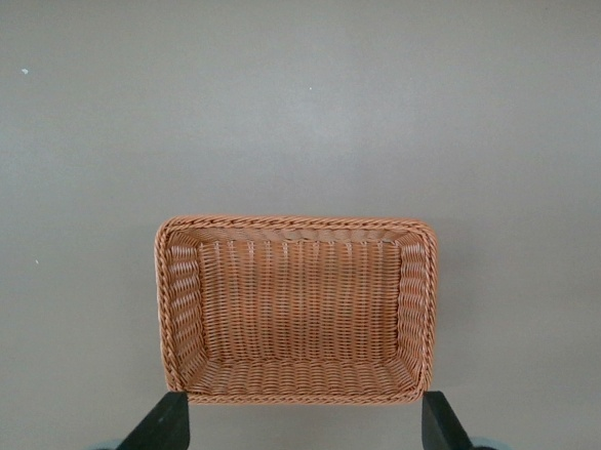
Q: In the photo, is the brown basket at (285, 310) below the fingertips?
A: No.
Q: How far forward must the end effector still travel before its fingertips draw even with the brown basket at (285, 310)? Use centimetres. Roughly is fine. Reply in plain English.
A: Moving straight along its axis, the tool tip reaches the level of the brown basket at (285, 310) after 39 cm.
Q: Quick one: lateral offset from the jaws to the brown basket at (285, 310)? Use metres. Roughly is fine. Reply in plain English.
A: The left/right displacement of the brown basket at (285, 310) relative to the tool tip is 0.05 m left.
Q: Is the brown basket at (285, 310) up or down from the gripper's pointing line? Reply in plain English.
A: In the tool frame, pointing straight at the brown basket at (285, 310) requires the gripper to move down.
